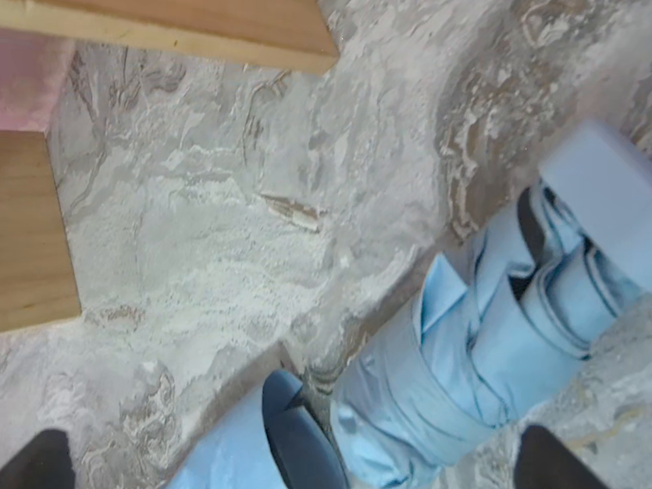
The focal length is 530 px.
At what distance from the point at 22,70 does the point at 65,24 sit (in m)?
0.428

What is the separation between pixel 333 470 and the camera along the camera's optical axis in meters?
0.302

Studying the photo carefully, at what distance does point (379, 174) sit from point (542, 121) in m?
0.080

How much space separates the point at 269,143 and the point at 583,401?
19.5 cm

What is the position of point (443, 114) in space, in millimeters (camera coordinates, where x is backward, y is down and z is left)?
(-234, -55, -52)

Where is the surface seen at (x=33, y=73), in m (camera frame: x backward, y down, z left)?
(-0.519, -0.171, 0.314)

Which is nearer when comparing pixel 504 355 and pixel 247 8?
pixel 504 355

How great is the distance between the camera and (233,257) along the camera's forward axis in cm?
34.5

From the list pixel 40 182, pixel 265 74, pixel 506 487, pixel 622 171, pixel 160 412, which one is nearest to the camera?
pixel 622 171

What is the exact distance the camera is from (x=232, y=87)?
329 mm

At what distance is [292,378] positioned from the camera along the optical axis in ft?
1.021

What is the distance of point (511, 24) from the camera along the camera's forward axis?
0.209 metres

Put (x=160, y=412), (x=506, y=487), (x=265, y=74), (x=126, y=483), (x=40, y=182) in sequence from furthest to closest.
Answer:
1. (x=40, y=182)
2. (x=126, y=483)
3. (x=160, y=412)
4. (x=265, y=74)
5. (x=506, y=487)

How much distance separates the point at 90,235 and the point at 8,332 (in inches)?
4.12

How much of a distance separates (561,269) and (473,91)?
0.084 metres

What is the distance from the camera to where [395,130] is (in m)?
0.251

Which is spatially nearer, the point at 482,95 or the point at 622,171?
the point at 622,171

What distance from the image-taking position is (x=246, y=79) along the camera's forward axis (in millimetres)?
319

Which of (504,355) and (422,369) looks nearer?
(504,355)

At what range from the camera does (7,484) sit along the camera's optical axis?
0.265 feet

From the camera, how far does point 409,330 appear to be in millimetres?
217

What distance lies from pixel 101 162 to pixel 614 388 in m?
0.418

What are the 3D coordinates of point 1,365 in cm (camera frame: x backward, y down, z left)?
(-71.5, 15.1, 44.6)
